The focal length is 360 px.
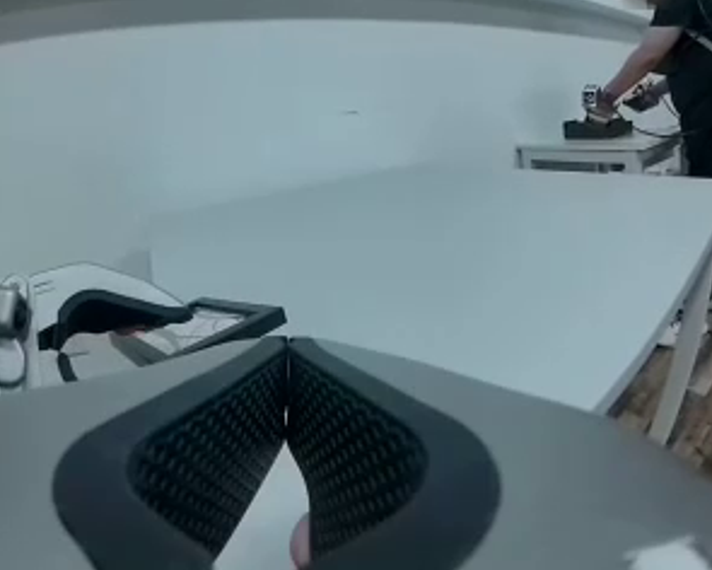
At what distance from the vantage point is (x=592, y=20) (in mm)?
1608

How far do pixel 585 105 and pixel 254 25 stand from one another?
1266mm

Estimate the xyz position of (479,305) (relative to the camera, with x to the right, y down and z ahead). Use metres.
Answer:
(0.122, 0.023, 0.372)

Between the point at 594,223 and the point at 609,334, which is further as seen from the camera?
the point at 594,223

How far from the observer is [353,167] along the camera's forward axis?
118.8 centimetres

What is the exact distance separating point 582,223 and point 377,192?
50.6 centimetres

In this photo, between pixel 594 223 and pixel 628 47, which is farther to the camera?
pixel 628 47

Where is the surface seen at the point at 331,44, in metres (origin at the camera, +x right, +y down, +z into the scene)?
(-0.061, -0.774, 1.010)

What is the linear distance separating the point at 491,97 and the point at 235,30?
1085 mm

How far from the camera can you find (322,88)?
1.047 m

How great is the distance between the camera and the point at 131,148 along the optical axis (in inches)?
33.64

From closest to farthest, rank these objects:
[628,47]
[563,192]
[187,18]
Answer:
[563,192] < [187,18] < [628,47]

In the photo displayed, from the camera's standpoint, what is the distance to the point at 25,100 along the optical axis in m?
0.667

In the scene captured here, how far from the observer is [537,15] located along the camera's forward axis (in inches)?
54.79

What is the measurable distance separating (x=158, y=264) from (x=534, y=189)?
2.465 ft

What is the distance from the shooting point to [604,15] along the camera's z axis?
1.601 meters

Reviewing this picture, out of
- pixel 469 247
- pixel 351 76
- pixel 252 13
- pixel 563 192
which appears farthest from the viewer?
pixel 351 76

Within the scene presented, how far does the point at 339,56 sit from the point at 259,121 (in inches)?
14.20

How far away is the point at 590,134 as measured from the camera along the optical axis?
135.4 centimetres

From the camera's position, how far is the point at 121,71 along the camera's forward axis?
0.763m

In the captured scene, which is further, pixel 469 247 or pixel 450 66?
pixel 450 66

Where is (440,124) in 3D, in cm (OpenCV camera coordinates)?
(34.1, -59.4, 129.8)

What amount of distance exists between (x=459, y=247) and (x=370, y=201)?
35.3cm
